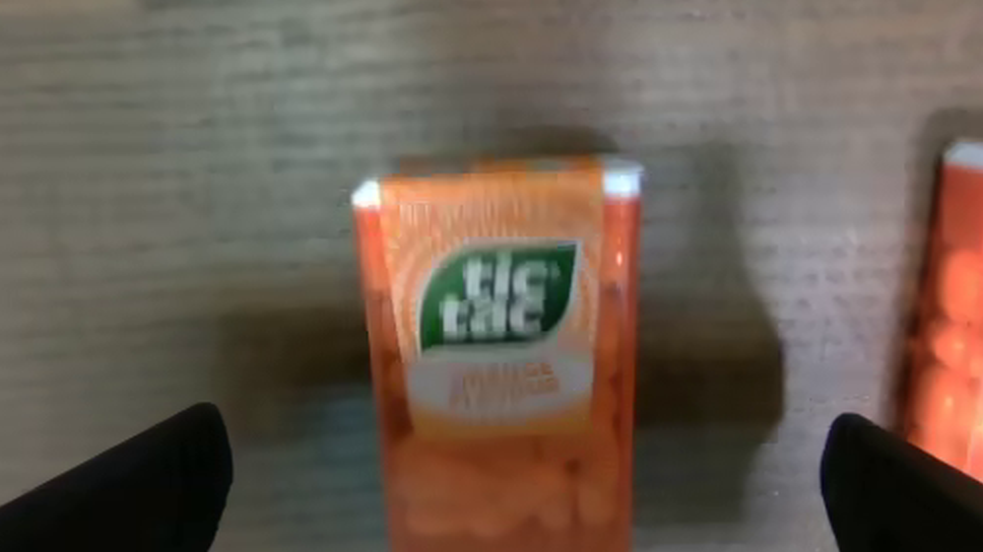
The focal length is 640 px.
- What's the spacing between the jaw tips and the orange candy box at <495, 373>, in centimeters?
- 1.7 cm
